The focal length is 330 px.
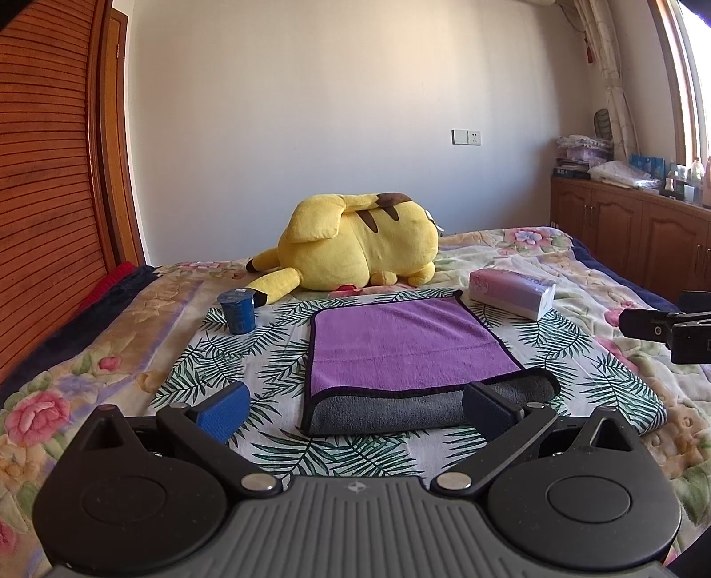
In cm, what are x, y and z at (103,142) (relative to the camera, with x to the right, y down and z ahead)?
(-68.7, -44.7, 60.7)

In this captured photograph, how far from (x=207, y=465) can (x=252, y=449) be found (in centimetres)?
26.1

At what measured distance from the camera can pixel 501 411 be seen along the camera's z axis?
0.10 m

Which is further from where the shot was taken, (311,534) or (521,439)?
(521,439)

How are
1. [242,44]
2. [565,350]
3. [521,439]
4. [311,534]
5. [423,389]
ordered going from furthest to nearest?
1. [242,44]
2. [565,350]
3. [423,389]
4. [521,439]
5. [311,534]

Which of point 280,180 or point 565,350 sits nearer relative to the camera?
point 565,350

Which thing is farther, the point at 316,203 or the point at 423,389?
the point at 316,203

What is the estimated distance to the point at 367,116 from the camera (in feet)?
4.80

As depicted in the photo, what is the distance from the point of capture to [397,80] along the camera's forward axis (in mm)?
1389

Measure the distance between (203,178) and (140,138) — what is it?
19.31 inches

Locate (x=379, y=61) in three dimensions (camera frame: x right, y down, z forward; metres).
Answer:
(0.107, -1.252, 1.337)

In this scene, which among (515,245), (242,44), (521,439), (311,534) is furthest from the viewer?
(242,44)

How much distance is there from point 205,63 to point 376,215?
1445 mm

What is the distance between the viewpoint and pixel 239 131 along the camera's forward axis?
1.43 meters

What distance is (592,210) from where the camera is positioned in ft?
4.34

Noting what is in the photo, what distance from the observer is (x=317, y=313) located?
579mm

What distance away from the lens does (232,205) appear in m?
1.59

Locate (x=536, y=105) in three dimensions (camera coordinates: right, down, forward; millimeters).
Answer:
(1030, -1170, 1445)

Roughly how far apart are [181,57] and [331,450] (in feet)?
6.42

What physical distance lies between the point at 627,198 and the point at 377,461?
1.55 meters

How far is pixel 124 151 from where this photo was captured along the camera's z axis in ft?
4.27

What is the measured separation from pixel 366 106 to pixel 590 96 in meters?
1.48

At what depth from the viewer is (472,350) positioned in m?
0.44
